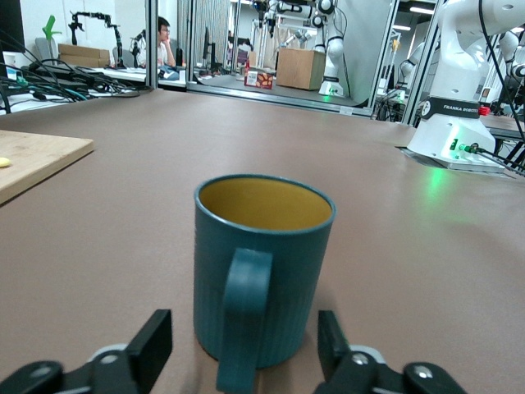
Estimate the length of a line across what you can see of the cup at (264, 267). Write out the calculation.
True size ≈ 11.5 cm
Opposite edges: (263, 367), (265, 175)
Size in the image = √((265 - 263)² + (367 - 175)²) = 192 px
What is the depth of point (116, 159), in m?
0.49
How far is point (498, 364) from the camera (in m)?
0.21
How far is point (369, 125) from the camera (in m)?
1.29
